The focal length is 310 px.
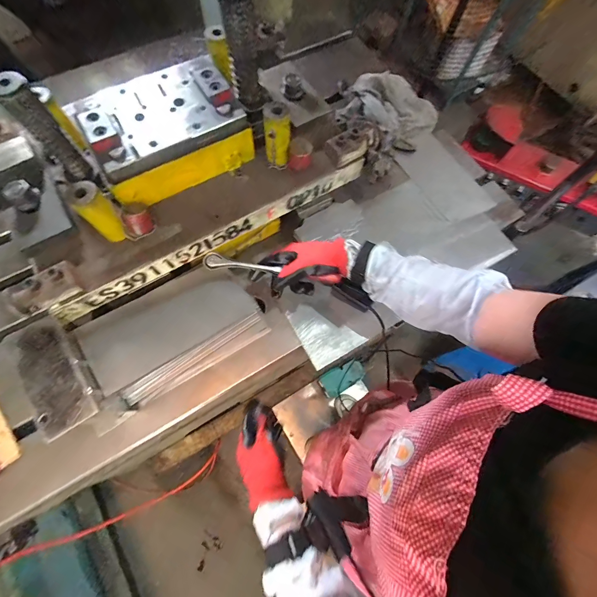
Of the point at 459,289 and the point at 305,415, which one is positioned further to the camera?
the point at 305,415

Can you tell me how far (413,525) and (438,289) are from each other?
0.28 meters

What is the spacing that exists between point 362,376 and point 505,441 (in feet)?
3.71

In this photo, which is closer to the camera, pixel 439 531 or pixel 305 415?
pixel 439 531

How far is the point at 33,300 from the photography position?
0.44 m

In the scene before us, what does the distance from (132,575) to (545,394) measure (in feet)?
5.45

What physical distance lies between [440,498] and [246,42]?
585mm

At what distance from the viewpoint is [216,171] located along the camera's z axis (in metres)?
0.54

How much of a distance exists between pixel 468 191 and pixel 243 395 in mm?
1048

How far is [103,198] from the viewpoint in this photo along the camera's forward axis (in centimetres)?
42.7

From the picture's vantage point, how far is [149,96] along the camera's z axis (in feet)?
1.61

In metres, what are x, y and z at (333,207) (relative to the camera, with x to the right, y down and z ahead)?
(0.074, -0.190, 0.647)

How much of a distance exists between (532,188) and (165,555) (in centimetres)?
198.8

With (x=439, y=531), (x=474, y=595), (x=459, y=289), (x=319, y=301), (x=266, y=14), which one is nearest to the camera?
(x=474, y=595)

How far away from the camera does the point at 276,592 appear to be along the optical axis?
0.34 meters

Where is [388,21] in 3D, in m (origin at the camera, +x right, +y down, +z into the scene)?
(0.617, -1.906, 2.136)

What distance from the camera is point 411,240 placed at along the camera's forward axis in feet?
2.27

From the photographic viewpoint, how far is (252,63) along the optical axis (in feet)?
1.56

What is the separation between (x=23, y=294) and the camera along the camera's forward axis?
429 millimetres

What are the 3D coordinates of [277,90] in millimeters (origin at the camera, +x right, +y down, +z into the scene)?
(-40, -393, 588)

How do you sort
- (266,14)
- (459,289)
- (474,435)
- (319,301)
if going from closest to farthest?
(474,435)
(459,289)
(319,301)
(266,14)

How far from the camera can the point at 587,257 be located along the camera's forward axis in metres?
1.26

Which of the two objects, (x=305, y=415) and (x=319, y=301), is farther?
(x=305, y=415)
